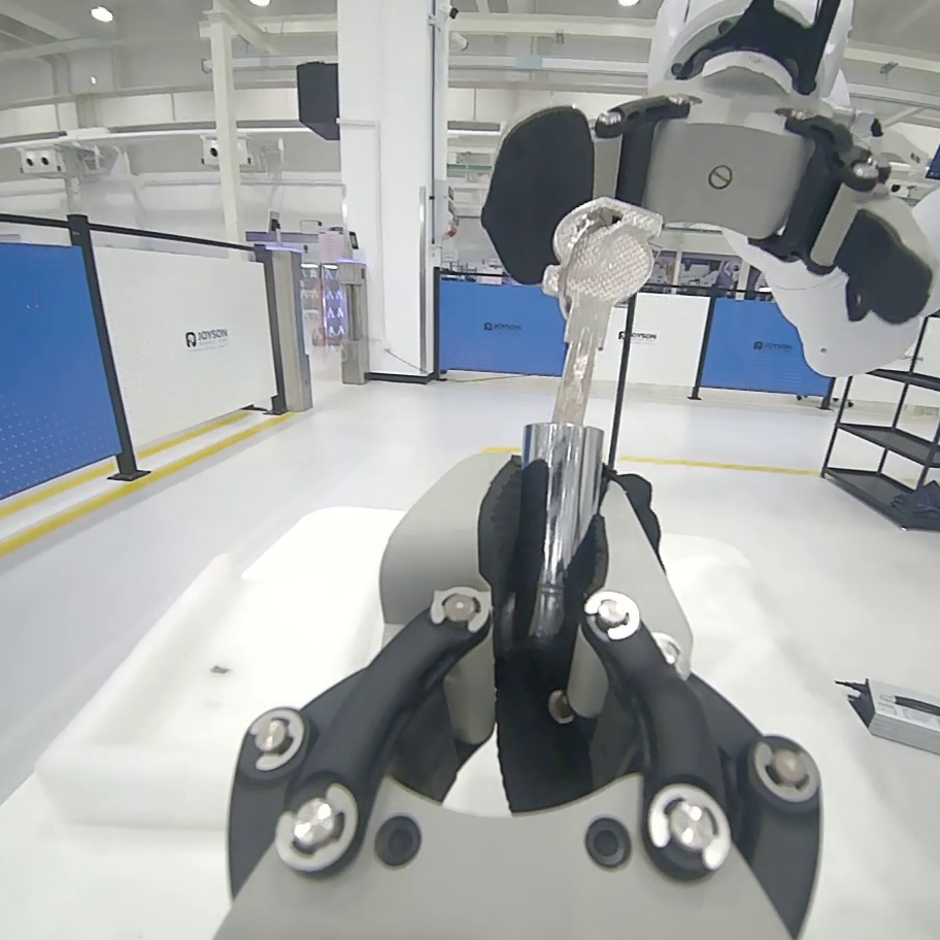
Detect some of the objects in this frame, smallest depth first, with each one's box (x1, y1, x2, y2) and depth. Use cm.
1. white foam tray: [36, 508, 402, 830], 28.4 cm
2. white barrier panel: [95, 247, 276, 446], 277.8 cm
3. black speaker: [297, 62, 339, 140], 421.9 cm
4. blue barrier panel: [700, 297, 830, 396], 486.3 cm
5. white barrier panel: [594, 293, 709, 389], 498.6 cm
6. blue barrier panel: [439, 279, 565, 376], 522.7 cm

